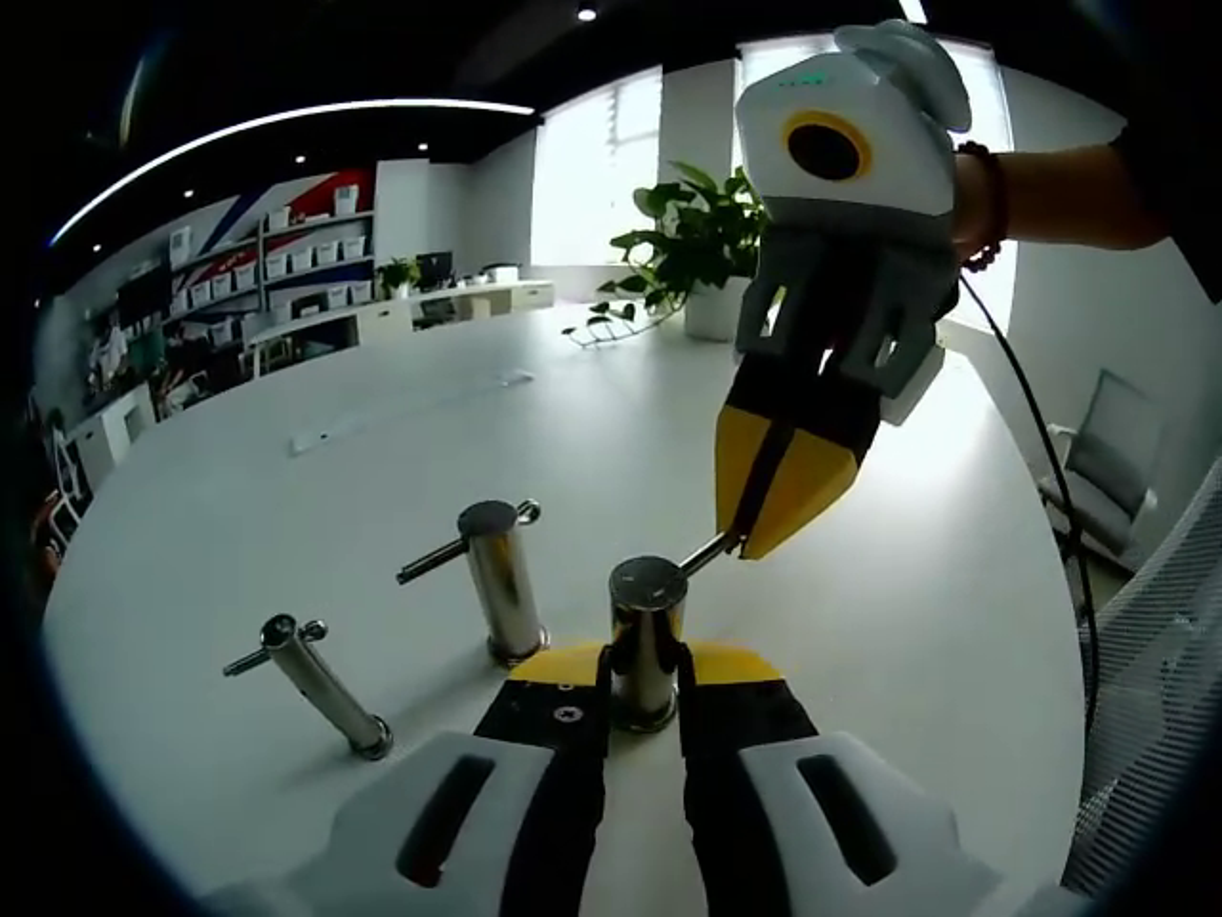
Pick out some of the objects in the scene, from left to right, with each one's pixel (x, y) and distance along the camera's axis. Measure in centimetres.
white storage box: [327, 253]; 321.2 cm
white storage box: [346, 197]; 313.9 cm
green potted plant: [396, 279]; 252.2 cm
black computer monitor: [436, 268]; 304.1 cm
green potted plant: [699, 256]; 62.3 cm

